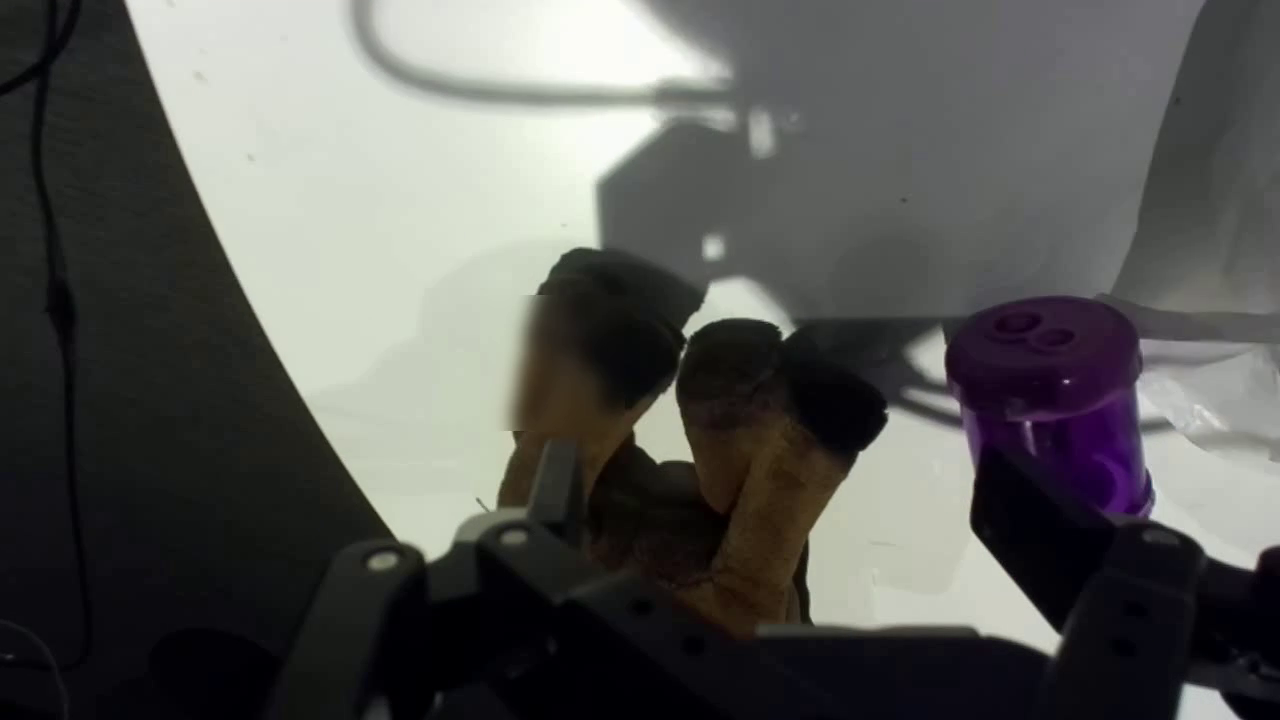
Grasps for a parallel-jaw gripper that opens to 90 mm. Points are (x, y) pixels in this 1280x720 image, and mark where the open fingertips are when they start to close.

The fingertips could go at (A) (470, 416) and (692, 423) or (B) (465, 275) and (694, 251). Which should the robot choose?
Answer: A

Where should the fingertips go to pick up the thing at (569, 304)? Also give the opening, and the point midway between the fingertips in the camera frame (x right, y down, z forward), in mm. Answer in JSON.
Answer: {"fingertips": [[570, 465], [621, 250]], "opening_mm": 78, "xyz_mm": [-15, 1, 221]}

